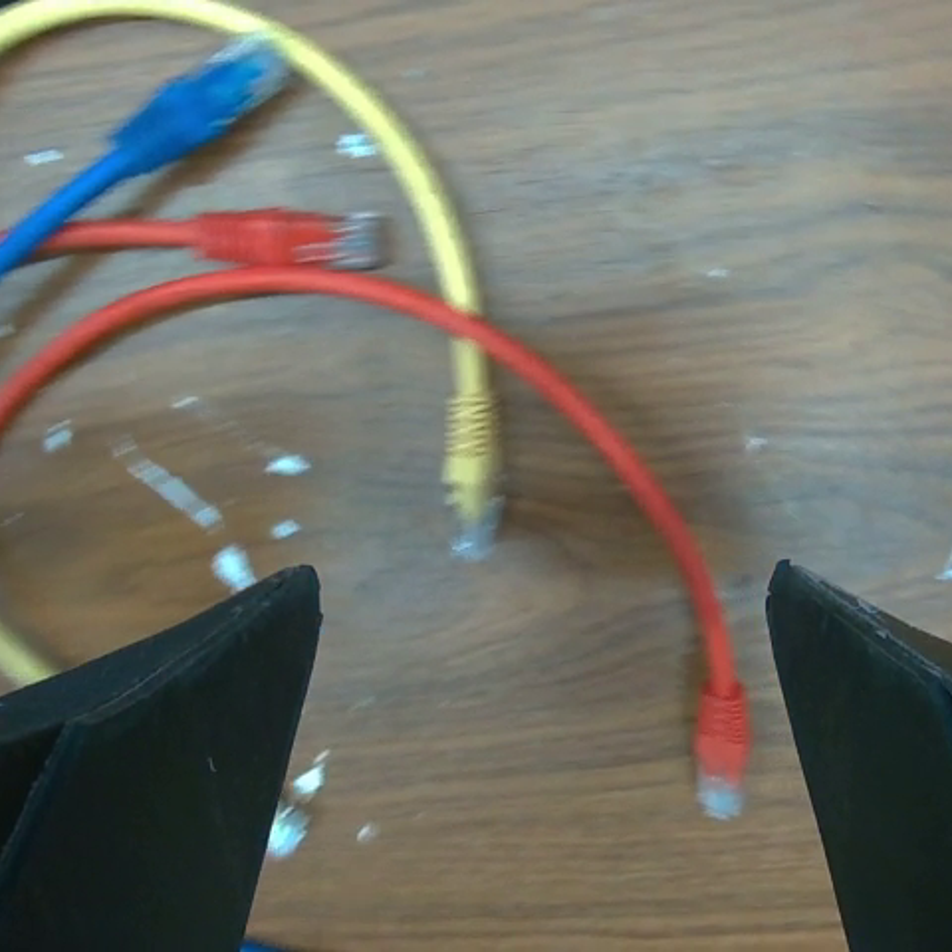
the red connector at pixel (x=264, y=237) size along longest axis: 45 millimeters
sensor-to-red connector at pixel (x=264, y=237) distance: 186 millimeters
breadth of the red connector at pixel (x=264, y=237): 12 millimeters
